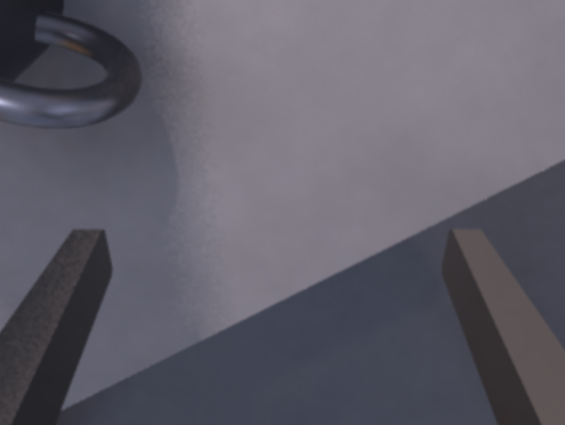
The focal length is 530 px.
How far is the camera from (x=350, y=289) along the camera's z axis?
1.217m

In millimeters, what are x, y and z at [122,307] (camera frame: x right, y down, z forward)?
(-79, 46, 270)

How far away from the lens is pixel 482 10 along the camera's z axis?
180 millimetres

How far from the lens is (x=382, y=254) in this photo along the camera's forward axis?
115.3cm

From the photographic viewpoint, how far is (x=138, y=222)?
237 millimetres

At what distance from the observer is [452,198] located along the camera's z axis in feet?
0.756

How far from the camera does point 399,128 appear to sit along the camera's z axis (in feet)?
0.685

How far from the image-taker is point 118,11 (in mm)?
179

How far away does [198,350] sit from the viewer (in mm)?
1338

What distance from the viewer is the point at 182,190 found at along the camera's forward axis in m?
0.227
